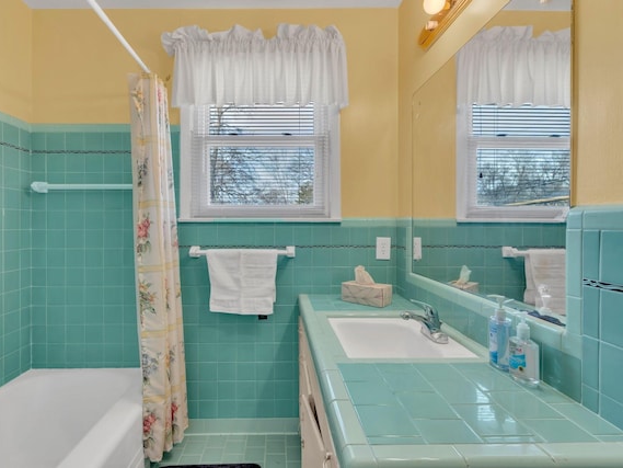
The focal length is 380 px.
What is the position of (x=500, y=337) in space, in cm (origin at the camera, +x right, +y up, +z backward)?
(51, -28, -105)

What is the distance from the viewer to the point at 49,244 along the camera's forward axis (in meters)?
2.09

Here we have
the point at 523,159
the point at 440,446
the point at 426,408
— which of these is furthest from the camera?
the point at 523,159

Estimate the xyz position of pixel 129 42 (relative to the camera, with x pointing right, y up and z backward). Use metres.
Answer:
(-1.00, 1.05, -2.10)

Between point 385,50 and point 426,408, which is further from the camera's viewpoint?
point 385,50

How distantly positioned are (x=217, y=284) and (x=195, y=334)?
13.3 inches

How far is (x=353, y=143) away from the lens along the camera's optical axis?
7.07 feet

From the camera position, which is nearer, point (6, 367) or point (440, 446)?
point (440, 446)

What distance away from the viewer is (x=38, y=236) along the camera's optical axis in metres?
2.09

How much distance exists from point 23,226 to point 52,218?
0.14 meters

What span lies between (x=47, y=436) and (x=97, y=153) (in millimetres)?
1444

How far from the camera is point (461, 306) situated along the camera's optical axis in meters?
1.40

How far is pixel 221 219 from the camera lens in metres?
2.10

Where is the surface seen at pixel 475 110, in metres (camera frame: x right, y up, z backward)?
(0.56, 0.42, -1.32)

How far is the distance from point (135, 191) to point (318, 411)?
1213 mm

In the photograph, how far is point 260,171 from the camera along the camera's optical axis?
216cm

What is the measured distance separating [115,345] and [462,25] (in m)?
2.27

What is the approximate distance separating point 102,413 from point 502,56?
92.0 inches

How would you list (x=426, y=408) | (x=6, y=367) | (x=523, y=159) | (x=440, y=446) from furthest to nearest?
(x=6, y=367)
(x=523, y=159)
(x=426, y=408)
(x=440, y=446)

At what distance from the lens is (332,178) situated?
2144mm

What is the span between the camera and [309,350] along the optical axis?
1.42m

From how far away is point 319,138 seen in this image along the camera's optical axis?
2172mm

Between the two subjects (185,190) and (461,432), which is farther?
(185,190)
